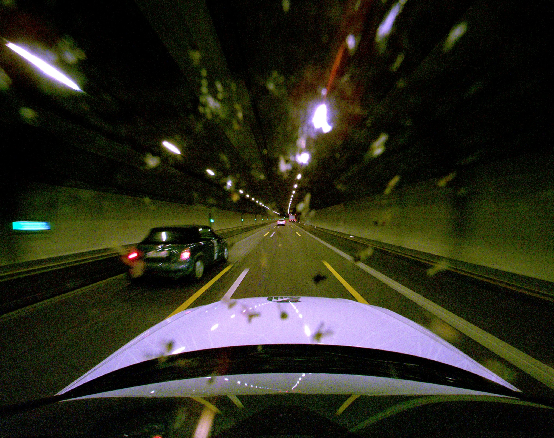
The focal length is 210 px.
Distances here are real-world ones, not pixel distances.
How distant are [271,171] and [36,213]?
12.7m

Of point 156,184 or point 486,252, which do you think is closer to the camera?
point 486,252

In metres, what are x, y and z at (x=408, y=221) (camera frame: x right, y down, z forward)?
(6.21, 0.16, 10.11)

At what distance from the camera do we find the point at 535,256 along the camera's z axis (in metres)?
4.88

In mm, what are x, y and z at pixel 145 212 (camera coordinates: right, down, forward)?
(-9488, -379, 14537)

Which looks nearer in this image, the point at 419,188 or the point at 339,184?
the point at 419,188

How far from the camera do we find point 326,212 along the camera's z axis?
29487 mm

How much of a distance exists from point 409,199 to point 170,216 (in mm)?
17543

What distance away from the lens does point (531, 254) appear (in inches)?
194

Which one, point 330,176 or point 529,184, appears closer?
point 529,184

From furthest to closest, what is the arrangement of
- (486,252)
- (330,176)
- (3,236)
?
(330,176)
(3,236)
(486,252)

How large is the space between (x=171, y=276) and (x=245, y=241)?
10.0 metres

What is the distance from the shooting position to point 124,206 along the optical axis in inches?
496

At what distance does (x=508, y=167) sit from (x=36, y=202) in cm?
1581

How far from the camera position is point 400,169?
9.89 metres

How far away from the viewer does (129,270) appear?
12.0 ft

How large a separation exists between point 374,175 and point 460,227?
598 centimetres

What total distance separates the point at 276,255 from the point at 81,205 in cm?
965

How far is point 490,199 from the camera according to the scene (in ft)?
20.0

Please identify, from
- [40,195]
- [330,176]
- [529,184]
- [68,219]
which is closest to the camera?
[529,184]

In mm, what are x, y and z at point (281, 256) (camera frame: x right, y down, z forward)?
(22, 1536, 8329)

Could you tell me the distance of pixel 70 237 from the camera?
9.38 m

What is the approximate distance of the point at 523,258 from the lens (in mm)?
5070
